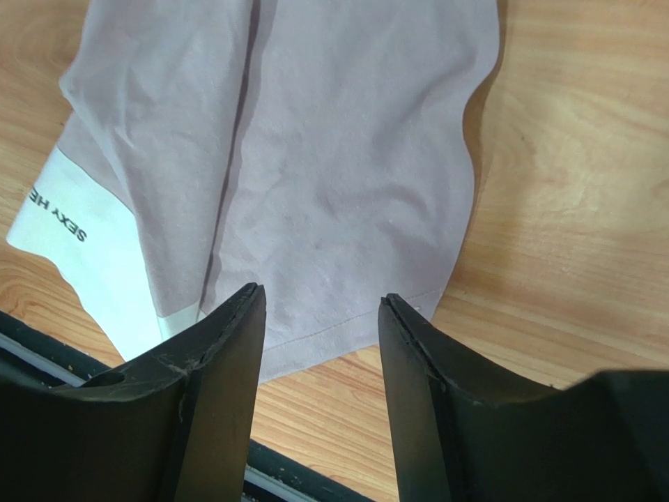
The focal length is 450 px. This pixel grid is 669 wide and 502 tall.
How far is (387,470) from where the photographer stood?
216 millimetres

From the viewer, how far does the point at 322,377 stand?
0.22 meters

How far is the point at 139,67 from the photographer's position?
21.3 cm

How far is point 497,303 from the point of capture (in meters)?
0.18

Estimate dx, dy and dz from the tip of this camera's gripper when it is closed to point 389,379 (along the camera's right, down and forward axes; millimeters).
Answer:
(20, 19, -26)

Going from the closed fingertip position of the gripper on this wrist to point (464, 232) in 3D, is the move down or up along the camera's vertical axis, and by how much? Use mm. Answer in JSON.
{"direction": "up", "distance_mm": 24}

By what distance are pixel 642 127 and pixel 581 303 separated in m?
0.06

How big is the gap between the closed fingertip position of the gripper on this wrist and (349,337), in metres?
0.06

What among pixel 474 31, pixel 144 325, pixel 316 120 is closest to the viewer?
pixel 474 31

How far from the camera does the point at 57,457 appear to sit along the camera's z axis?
1.66 inches

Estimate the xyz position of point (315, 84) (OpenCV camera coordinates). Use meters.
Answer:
(-0.008, -0.069, 0.186)

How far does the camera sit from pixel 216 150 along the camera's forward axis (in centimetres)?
20.9

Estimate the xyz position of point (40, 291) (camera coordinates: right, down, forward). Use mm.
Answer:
(-187, 25, 278)

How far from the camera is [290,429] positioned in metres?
0.23

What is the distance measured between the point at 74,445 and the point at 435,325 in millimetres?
162

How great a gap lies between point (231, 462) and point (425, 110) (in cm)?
13.8

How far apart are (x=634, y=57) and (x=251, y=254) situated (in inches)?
6.56

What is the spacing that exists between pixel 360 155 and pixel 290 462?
17.9 cm

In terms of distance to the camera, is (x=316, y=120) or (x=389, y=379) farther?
(x=316, y=120)

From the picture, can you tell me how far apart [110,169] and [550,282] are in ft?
0.70

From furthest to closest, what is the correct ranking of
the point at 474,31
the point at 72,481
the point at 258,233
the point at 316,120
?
the point at 258,233 > the point at 316,120 > the point at 474,31 > the point at 72,481

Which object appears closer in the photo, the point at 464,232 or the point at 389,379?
the point at 389,379

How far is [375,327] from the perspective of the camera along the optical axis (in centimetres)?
20.1

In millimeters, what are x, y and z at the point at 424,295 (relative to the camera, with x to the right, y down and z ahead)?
(37, 19, 190)

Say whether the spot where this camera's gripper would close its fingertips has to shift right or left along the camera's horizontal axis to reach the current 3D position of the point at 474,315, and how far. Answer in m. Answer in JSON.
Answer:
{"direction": "right", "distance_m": 0.062}

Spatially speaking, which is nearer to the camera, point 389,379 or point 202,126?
point 389,379

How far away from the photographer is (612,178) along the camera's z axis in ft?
0.51
